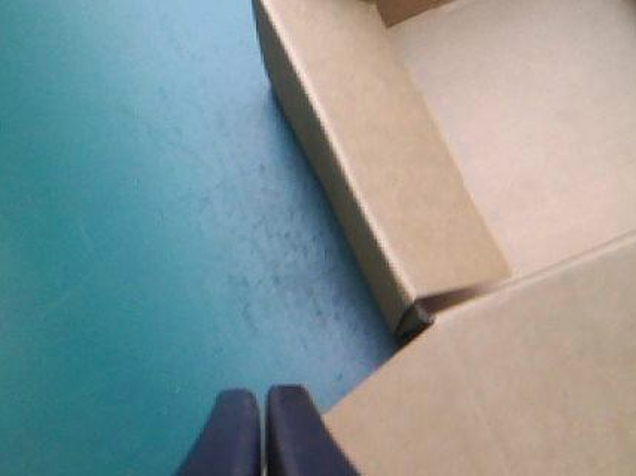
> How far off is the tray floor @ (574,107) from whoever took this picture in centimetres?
Around 43.6cm.
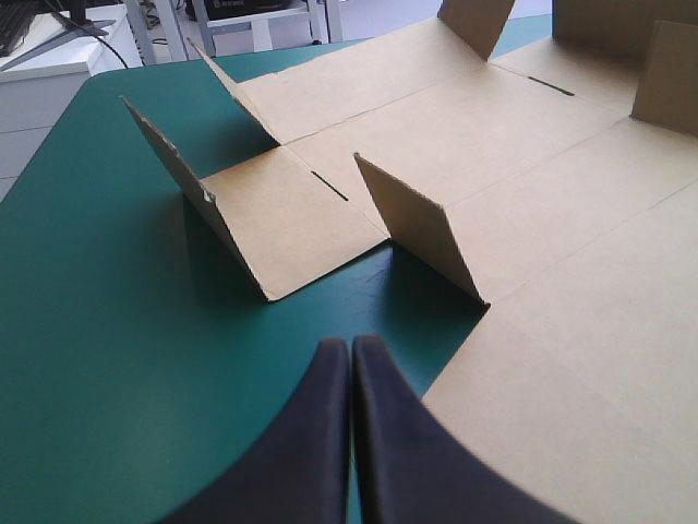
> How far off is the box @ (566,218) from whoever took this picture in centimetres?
Around 40.7cm.
